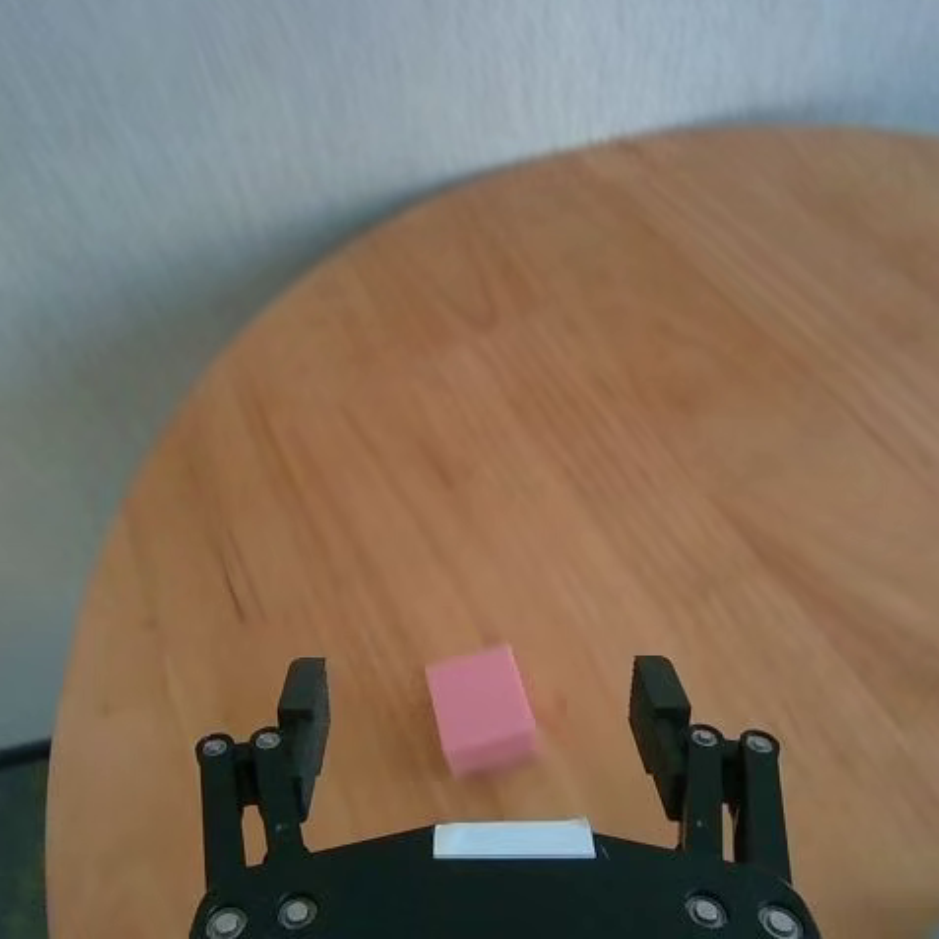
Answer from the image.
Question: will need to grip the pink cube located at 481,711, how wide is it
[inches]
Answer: 1.2 inches

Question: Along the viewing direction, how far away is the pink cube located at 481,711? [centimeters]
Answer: 24.9 centimeters

